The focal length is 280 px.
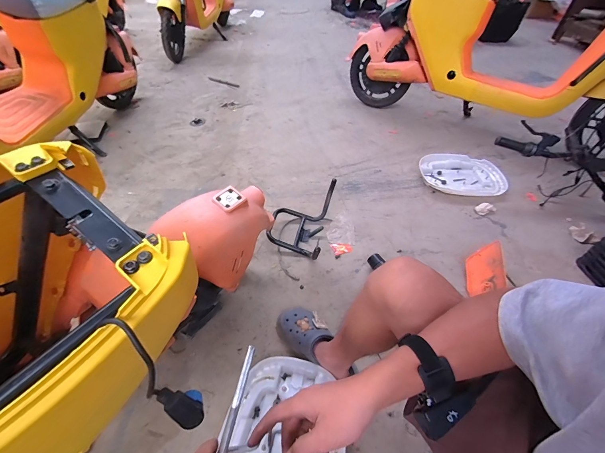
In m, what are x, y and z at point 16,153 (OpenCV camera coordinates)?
(-0.337, -0.086, 0.329)

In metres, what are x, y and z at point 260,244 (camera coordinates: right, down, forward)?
(-0.152, 0.066, 1.023)

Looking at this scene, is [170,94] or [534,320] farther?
[170,94]

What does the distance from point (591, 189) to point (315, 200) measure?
1.21 m

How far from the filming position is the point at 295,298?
877 mm

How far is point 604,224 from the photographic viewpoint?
1.10 m

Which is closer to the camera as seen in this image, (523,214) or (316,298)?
(316,298)

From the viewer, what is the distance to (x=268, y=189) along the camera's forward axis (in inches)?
47.47

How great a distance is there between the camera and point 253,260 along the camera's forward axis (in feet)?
3.18

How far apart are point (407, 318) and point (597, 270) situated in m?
0.95

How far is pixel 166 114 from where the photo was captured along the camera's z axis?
5.507ft

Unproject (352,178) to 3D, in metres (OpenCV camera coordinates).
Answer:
(0.228, -0.220, 1.284)

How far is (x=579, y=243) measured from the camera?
103.6cm

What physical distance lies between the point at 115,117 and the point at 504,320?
6.621ft

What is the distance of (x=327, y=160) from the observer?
1365mm

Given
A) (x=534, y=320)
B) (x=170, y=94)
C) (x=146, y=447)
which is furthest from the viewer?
(x=170, y=94)

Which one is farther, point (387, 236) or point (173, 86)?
point (173, 86)

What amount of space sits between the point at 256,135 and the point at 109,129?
0.81 metres

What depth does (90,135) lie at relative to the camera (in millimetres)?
1437

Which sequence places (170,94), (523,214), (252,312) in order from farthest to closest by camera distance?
(170,94) → (523,214) → (252,312)

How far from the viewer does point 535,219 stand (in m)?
1.12

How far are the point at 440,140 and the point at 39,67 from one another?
1.93 metres

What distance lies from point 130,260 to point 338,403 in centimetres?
27.0
